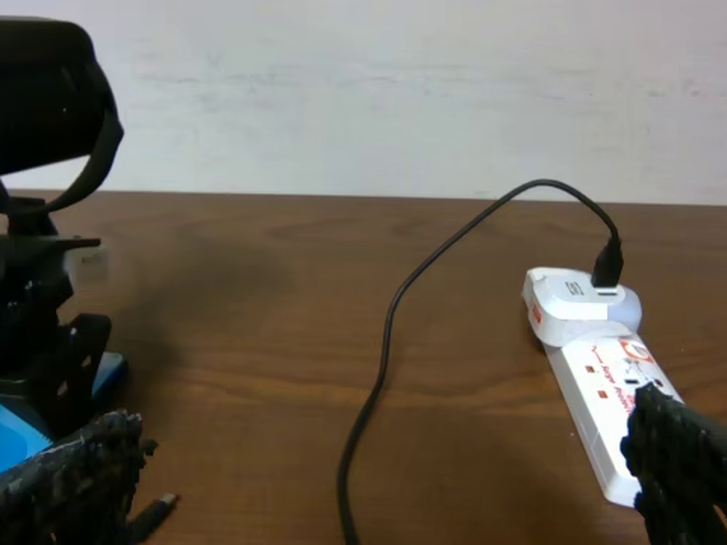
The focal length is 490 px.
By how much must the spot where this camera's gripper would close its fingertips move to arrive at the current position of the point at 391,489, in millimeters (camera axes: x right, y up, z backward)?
(15, -86, -178)

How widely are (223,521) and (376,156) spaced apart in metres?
0.446

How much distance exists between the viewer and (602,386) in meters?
0.305

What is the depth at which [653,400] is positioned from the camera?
87 mm

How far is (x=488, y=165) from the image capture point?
0.596m

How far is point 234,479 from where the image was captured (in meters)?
0.278

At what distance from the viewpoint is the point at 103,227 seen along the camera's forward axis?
0.551 metres

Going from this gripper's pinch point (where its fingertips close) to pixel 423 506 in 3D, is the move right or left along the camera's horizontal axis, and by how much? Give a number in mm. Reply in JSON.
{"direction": "right", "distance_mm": 32}

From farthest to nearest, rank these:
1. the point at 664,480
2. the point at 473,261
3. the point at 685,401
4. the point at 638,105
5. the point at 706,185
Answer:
the point at 706,185 → the point at 638,105 → the point at 473,261 → the point at 685,401 → the point at 664,480

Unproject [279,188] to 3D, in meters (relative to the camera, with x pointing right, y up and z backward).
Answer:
(-0.107, 0.107, -0.628)

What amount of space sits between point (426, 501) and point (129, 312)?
288mm

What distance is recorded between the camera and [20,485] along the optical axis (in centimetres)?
6.8

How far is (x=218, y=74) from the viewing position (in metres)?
0.562

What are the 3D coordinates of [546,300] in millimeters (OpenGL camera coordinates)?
(126, -19, -338)

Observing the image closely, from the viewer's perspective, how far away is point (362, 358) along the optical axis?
36.6 centimetres

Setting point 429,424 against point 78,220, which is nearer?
point 429,424

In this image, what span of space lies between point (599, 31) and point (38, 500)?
607mm

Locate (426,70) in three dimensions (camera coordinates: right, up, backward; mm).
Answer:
(70, 225, -544)

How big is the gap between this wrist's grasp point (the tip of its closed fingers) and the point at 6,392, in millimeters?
212

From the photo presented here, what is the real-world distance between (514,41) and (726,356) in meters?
0.367

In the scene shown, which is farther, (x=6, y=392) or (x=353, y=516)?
(x=353, y=516)

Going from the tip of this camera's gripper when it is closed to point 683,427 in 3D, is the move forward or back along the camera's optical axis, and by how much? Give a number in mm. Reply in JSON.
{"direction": "back", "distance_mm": 17}

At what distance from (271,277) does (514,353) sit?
22.6 cm

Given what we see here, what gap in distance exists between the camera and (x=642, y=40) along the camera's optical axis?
0.516 m

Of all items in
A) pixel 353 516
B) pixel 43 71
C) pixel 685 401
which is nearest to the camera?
pixel 43 71

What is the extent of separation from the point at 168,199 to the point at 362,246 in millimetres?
274

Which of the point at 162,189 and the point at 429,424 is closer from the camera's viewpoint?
the point at 429,424
